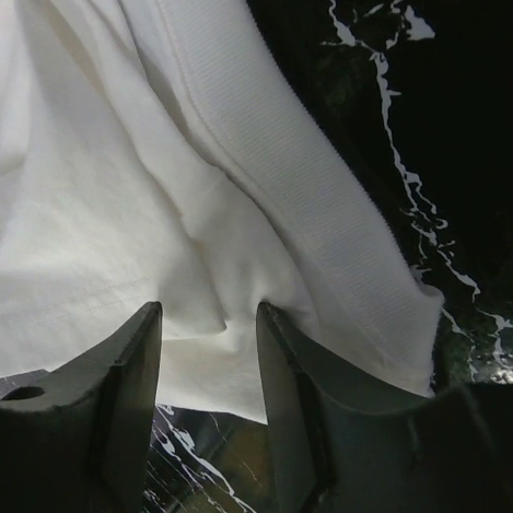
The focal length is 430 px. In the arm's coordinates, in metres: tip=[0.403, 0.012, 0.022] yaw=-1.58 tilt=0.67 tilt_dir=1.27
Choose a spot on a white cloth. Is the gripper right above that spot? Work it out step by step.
White cloth: at (83, 154)
Where the gripper would land: (208, 310)
Error right in the picture ~ -0.043 m
Error up in the picture ~ 0.049 m
Picture right, in the arm's axes = (cos(yaw), sin(yaw)) = (cos(-1.58), sin(-1.58)) = (-0.009, -1.000)
Picture up, in the arm's axes = (-sin(yaw), cos(yaw)) = (1.000, -0.009)
Move = error right * picture right + error up * picture up = -0.043 * (-0.009, -1.000) + 0.049 * (1.000, -0.009) = (0.049, 0.043) m
Target = tip + move = (0.403, 0.012) + (0.049, 0.043) = (0.452, 0.055) m
Distance to move = sqrt(0.049**2 + 0.043**2) = 0.065 m
Lined up (within 0.02 m)? 0.065 >= 0.02, so no
